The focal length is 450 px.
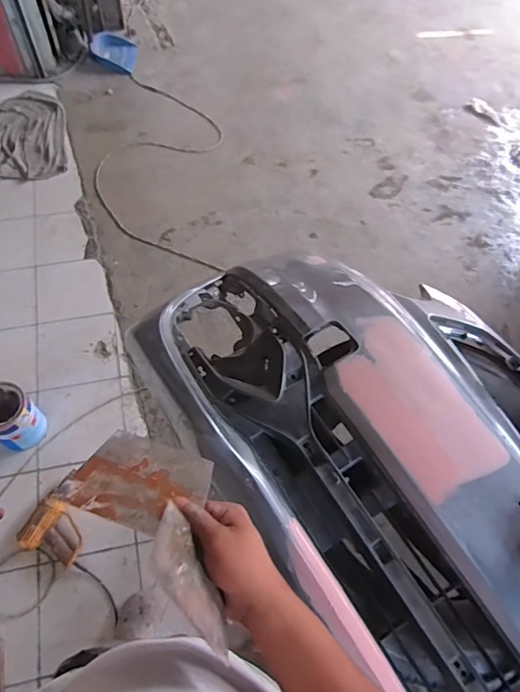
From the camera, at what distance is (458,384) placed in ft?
2.315

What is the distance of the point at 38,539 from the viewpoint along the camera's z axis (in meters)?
1.342

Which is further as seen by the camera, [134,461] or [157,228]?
[157,228]

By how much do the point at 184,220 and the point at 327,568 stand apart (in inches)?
74.09

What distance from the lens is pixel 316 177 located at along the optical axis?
2.378 meters

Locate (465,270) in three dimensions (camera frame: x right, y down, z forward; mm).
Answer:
(944, -344, 2139)

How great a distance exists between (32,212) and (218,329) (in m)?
1.158

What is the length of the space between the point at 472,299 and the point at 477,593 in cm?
166.0

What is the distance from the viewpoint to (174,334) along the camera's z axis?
827 mm

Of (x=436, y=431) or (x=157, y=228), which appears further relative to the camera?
(x=157, y=228)

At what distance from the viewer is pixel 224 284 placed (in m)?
1.022

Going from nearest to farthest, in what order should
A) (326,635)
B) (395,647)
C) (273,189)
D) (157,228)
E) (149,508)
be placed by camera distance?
(326,635)
(149,508)
(395,647)
(157,228)
(273,189)

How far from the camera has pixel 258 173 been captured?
8.030 ft

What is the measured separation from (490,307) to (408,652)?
171.4cm

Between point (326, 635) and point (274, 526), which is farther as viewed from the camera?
point (274, 526)

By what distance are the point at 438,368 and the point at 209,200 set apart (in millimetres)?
1809

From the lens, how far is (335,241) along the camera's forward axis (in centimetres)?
221.9

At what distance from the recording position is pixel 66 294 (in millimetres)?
1907

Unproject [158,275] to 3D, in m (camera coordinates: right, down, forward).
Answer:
(-0.458, -0.315, 2.016)

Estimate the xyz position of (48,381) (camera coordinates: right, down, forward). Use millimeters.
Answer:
(-816, 139, 1687)

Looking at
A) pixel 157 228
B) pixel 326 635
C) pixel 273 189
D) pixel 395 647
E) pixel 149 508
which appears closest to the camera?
pixel 326 635

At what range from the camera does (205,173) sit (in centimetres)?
239.9

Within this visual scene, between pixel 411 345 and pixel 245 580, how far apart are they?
0.485 m
